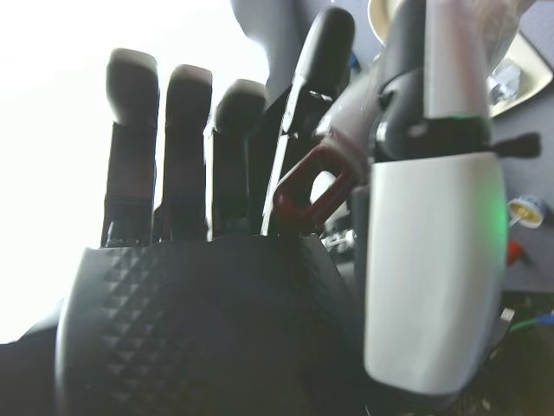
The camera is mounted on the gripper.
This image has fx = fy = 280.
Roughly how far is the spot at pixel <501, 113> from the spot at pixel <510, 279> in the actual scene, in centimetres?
44.1
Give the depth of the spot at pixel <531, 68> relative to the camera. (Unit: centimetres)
21.6
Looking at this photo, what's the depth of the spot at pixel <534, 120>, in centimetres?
25.3
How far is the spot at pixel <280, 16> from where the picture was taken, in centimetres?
52.5
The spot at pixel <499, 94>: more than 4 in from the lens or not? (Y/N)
Y.
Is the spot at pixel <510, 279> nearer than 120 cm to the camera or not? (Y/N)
Y.
